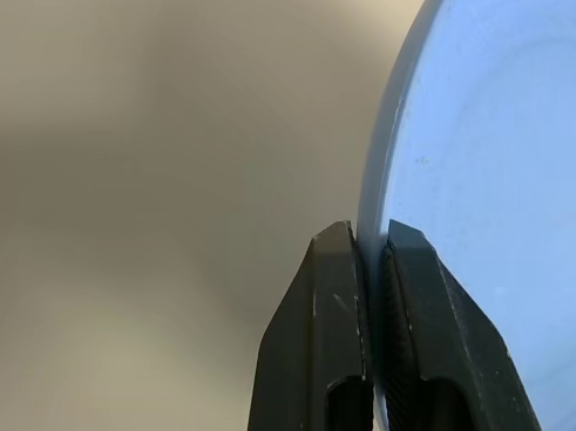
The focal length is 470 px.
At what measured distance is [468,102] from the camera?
0.118 m

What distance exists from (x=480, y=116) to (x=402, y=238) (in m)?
0.059

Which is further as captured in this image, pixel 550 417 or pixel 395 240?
pixel 550 417

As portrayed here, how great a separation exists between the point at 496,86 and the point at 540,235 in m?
0.050

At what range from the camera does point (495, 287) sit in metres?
0.130

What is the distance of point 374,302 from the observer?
0.080m

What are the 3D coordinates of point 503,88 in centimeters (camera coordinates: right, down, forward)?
(6.1, -3.6, 12.5)

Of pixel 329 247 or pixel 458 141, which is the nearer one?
pixel 329 247

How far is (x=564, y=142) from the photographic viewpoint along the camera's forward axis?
0.466 feet

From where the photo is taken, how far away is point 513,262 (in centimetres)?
13.4

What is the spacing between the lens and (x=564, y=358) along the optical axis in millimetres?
155

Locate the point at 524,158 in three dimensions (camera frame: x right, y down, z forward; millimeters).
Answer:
(70, -17, 132)

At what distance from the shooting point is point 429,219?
11.4cm

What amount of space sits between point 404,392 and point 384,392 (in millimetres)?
10

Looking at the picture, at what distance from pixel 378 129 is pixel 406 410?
0.048 m

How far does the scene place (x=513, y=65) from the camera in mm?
125

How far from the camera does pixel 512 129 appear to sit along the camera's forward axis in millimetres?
128

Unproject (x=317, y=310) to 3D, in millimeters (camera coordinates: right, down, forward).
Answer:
(4, 14, 70)

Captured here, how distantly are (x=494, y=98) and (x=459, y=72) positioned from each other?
0.053ft

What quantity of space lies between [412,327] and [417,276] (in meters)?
0.010

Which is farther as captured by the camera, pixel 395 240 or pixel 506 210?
pixel 506 210
